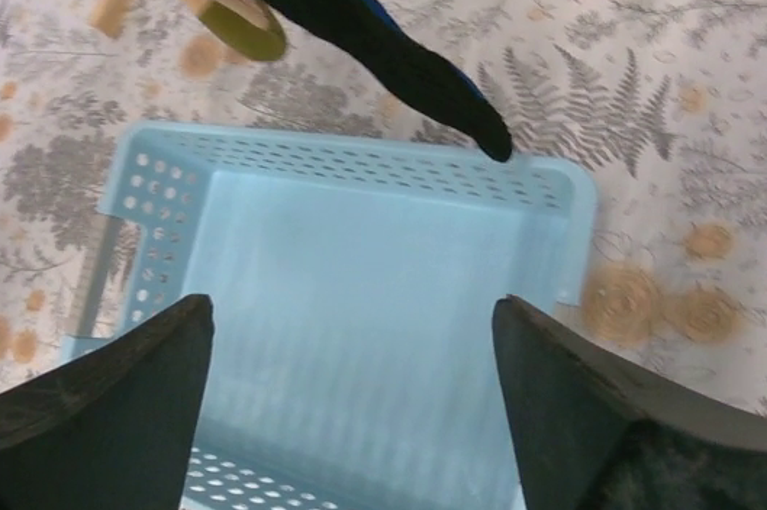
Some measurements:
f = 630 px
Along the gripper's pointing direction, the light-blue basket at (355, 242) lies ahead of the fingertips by 6.9in.
